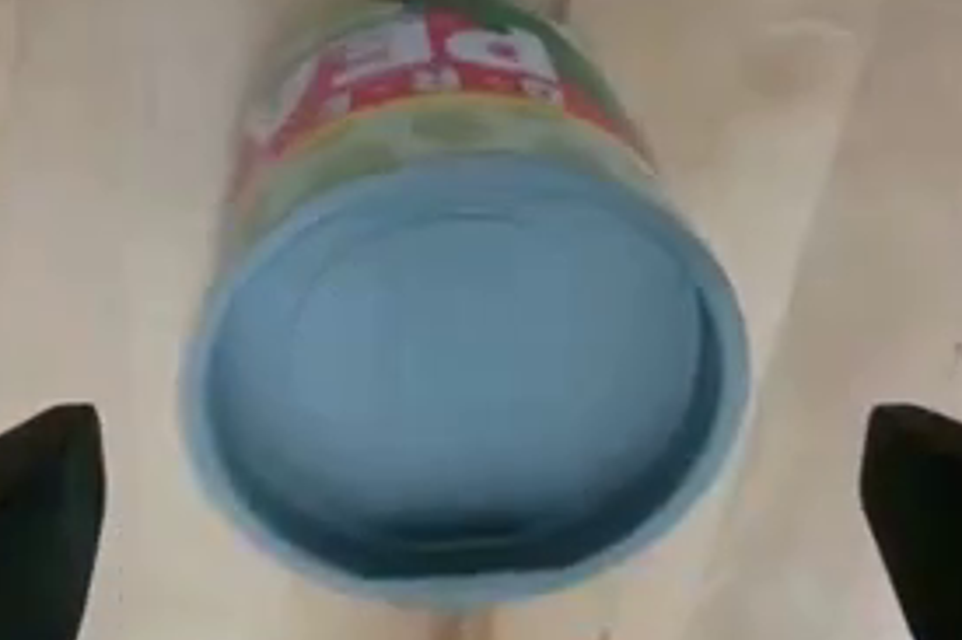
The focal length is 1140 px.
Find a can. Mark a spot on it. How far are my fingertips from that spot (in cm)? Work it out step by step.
Where the fingertips would meet: at (504, 445), depth ≈ 10.9 cm
Can: at (467, 372), depth ≈ 13.0 cm
Forward = object depth − fingertip depth = 13.0 − 10.9 = 2.1 cm
Right of the fingertips ≈ -0.2 cm
Down from the fingertips ≈ -0.5 cm
Straight-line distance = √(forward² + right² + down²) = √(2.1² + (-0.2)² + (-0.5)²) = 2.2 cm
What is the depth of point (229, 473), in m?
0.127
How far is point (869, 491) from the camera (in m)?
0.108
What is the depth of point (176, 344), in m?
0.185
